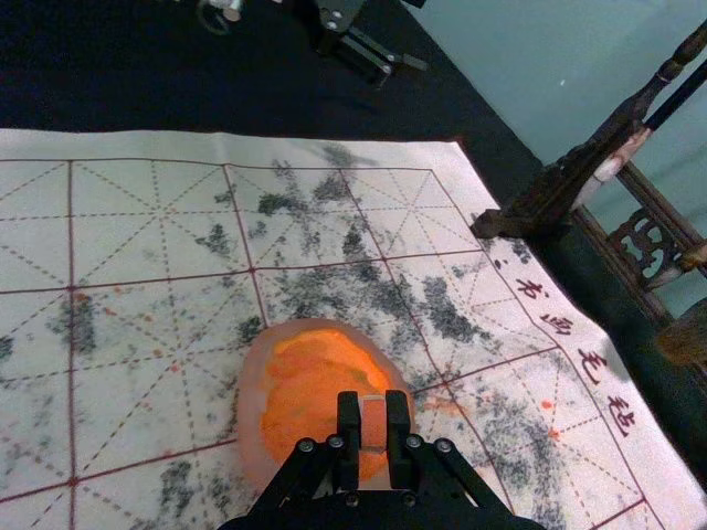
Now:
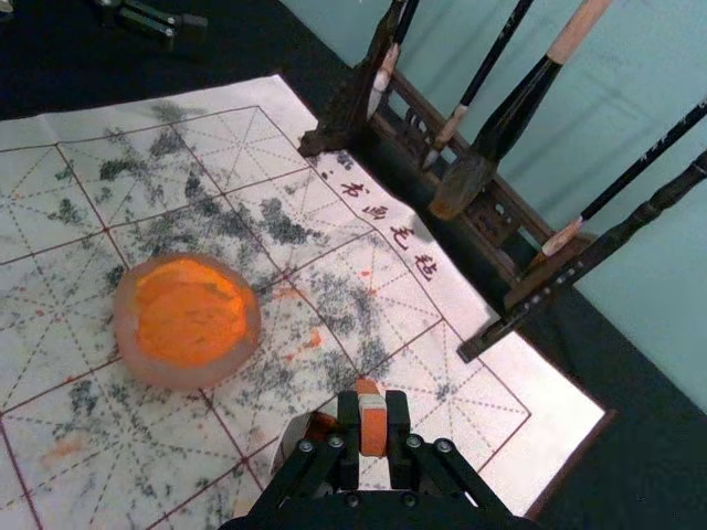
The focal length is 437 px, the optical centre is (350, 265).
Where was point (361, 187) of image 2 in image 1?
[539, 288]
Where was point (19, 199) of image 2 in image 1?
[173, 214]
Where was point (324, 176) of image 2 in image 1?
[497, 264]
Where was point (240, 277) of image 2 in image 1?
[394, 370]
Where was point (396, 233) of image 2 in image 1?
[584, 359]
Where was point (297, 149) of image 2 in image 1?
[470, 227]
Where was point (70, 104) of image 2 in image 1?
[246, 128]
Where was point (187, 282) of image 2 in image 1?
[333, 361]
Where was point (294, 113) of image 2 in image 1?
[469, 185]
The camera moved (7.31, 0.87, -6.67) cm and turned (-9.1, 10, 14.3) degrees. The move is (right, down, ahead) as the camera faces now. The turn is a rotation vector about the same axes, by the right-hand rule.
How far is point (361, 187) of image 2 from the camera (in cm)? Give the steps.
Same point in image 1: (539, 288)
Lens distortion: small
Corrected for the turn = (539, 288) rotated by (9.1, -10, -14.3) degrees = (448, 183)
Shift in x = 448 - 361 = 87 px
Pixels from centre = 448 - 350 = 98 px
Depth = (focal length · move right - pixels from centre · move ahead) / shift = (437 · 7.31 - 98 · (-6.67)) / 87 = (3194.47 - (-653.66)) / 87 = 3848.13 / 87 = 44.2 cm
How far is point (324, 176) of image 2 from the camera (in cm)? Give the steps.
Same point in image 1: (497, 264)
Lens distortion: small
Corrected for the turn = (497, 264) rotated by (9.1, -10, -14.3) degrees = (405, 170)
Shift in x = 405 - 324 = 81 px
Pixels from centre = 405 - 350 = 55 px
Depth = (focal length · move right - pixels from centre · move ahead) / shift = (437 · 7.31 - 55 · (-6.67)) / 81 = (3194.47 - (-366.85)) / 81 = 3561.32 / 81 = 44.0 cm
